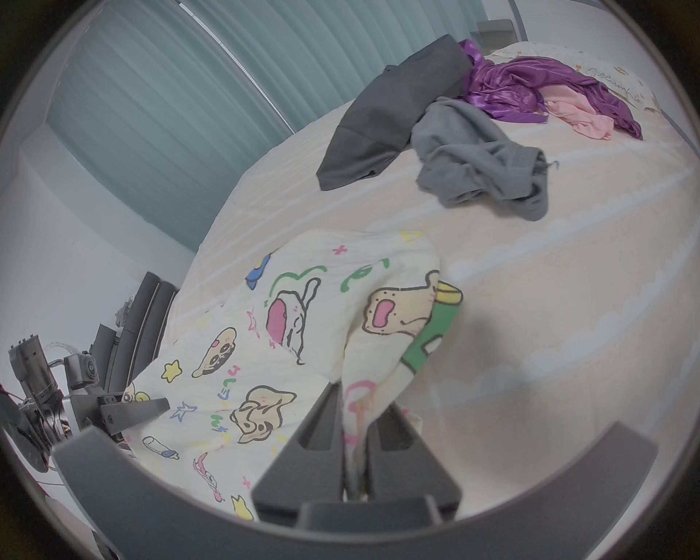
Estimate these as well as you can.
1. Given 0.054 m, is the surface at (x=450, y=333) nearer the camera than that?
No
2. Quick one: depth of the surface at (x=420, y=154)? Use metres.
0.170 m
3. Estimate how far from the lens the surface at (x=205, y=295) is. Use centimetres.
33.9 cm
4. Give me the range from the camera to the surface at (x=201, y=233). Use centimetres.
164.8 cm
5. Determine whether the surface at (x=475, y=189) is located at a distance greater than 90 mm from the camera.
Yes
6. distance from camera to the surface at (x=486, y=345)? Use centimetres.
9.3 cm
